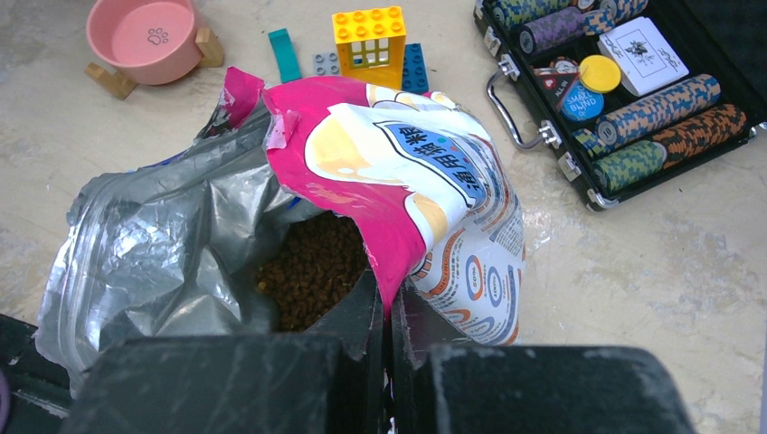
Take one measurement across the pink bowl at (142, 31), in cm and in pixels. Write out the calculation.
Real size ≈ 12.1 cm
Edges: (89, 42), (194, 42)
Size in the image = 194 - 89 = 105 px
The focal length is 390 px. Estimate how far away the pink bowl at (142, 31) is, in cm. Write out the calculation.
Distance from the camera = focal length · real size / size in the image = 390 · 12.1 / 105 = 44.9 cm
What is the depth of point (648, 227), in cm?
44.3
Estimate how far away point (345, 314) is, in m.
0.095
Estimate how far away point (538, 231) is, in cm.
44.3
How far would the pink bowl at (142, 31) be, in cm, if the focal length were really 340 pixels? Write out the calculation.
Distance from the camera = focal length · real size / size in the image = 340 · 12.1 / 105 = 39.2 cm
